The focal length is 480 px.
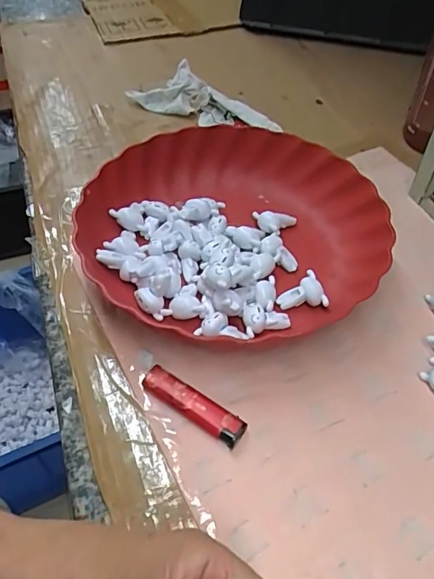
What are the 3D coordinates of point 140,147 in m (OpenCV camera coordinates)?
(-0.071, -0.132, 0.447)

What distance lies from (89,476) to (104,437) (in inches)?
0.98

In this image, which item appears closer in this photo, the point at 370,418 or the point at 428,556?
the point at 428,556

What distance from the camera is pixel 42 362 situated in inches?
46.79

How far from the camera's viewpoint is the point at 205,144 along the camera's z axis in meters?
0.474

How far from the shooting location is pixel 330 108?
0.627 m

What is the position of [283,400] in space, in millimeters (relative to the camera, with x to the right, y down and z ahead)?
(46, 77, 331)

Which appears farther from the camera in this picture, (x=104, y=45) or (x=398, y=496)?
(x=104, y=45)

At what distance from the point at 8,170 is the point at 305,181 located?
1334 mm

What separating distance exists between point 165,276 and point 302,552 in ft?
0.660

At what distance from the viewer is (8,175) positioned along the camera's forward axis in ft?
5.051

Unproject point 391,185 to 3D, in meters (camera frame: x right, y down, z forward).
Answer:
(0.185, -0.111, 0.512)

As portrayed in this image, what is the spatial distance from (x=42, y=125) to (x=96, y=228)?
23.4 cm

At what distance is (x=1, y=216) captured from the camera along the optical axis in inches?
52.04

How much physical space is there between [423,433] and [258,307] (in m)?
0.140

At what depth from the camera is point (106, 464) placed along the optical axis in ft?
0.980

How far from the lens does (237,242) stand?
1.347 feet

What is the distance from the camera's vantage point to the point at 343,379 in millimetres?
347

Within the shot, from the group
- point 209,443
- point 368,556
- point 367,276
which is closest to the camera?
point 368,556

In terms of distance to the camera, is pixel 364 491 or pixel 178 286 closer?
pixel 364 491

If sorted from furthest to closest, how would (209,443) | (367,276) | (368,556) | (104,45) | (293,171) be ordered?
(104,45) > (293,171) > (367,276) > (209,443) > (368,556)

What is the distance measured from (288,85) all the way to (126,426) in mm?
499

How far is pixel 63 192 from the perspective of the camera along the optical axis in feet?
1.527
